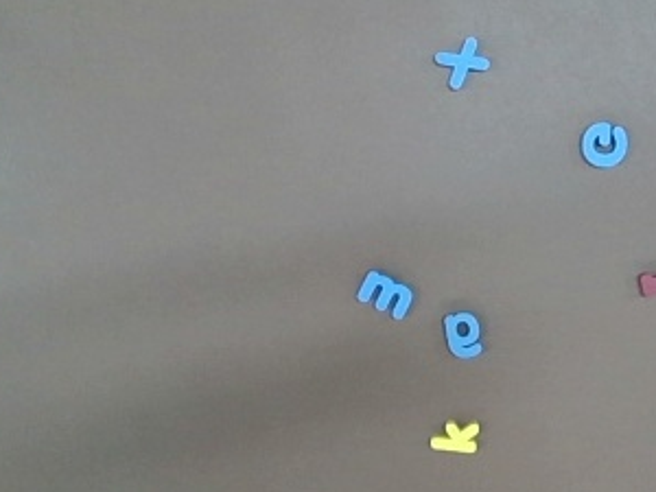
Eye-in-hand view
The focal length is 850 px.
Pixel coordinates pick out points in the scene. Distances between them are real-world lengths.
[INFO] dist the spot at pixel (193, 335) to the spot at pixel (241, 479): 11 centimeters
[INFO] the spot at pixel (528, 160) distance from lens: 59 centimeters
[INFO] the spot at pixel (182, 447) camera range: 66 centimeters
